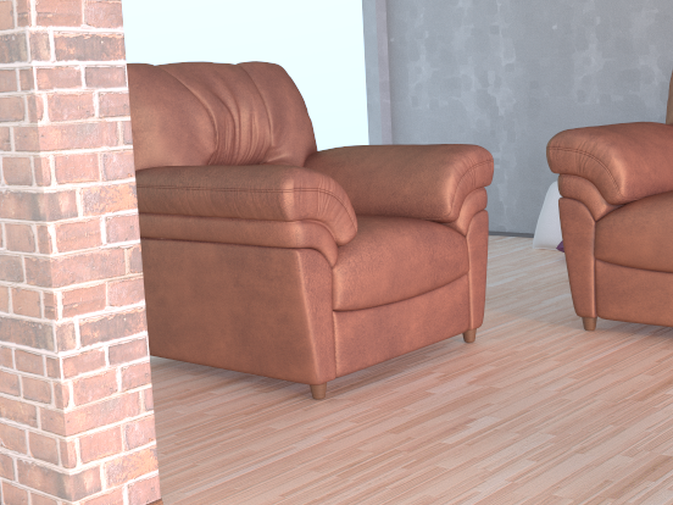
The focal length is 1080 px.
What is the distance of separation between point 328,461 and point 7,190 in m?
0.90

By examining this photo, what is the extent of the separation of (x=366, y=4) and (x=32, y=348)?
4.29 metres

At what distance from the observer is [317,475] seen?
233 centimetres

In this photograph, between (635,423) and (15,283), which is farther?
(635,423)

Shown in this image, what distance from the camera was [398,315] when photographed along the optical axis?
307 centimetres

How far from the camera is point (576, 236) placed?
3.42 m

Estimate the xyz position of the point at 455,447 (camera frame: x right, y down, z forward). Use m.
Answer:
(0.27, 0.44, 2.45)

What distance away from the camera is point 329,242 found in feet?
9.29

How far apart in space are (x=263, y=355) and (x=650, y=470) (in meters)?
1.13

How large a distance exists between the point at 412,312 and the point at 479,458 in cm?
81

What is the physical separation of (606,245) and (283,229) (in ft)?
3.72

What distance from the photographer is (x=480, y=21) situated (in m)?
5.60

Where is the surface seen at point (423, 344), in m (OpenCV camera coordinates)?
(0.26, 0.27, 3.17)

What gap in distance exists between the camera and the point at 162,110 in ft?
10.7

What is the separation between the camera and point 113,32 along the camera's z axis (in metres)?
2.05

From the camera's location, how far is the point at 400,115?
606 cm

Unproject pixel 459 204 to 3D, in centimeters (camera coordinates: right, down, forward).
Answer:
(37, -15, 325)

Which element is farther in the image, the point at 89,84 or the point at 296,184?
the point at 296,184

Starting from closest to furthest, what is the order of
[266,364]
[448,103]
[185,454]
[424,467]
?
[424,467]
[185,454]
[266,364]
[448,103]

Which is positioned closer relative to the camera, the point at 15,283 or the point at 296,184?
the point at 15,283

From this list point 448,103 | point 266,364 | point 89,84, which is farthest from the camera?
point 448,103

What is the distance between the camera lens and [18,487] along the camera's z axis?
7.14ft

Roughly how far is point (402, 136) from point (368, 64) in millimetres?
445
